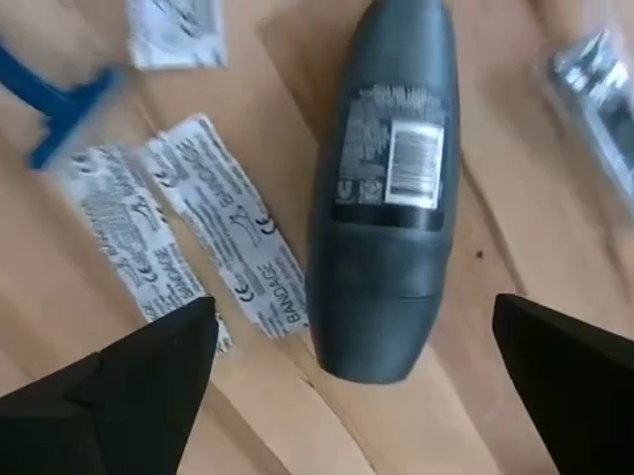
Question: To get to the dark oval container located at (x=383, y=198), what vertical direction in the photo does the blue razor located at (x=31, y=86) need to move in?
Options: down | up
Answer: down

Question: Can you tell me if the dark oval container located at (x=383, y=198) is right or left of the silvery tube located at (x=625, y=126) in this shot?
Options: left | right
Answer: left

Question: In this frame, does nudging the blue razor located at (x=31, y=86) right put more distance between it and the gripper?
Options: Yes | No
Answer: No

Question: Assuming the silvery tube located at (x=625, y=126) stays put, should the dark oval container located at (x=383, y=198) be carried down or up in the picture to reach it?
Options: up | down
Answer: up

